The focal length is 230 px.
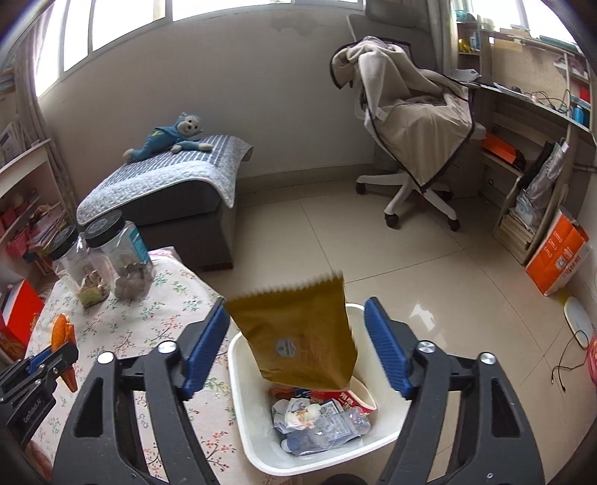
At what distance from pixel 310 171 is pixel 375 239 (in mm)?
603

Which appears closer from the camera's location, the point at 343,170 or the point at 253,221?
the point at 253,221

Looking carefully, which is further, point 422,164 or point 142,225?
point 422,164

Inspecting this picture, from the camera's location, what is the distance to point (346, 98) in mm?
1044

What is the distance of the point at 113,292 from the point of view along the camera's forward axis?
1.173 feet

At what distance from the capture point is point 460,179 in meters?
1.071

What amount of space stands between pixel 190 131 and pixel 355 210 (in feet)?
2.661

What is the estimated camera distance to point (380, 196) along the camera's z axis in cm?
115.3

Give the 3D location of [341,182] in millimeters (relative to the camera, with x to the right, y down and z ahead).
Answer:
(245, -355, 1293)

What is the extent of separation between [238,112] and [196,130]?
0.305m

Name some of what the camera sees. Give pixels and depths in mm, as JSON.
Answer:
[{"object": "crushed plastic bottle", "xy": [328, 428], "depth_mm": 312}, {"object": "red-printed wrapper", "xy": [350, 402], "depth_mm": 350}]

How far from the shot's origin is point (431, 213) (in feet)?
3.332

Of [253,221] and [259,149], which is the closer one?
[253,221]

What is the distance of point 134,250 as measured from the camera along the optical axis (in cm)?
35.0

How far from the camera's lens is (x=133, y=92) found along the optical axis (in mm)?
743

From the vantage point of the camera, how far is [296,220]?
1.018 metres

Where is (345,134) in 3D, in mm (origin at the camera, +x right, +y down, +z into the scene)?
(261, -617, 1176)

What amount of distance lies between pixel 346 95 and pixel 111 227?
1209 mm
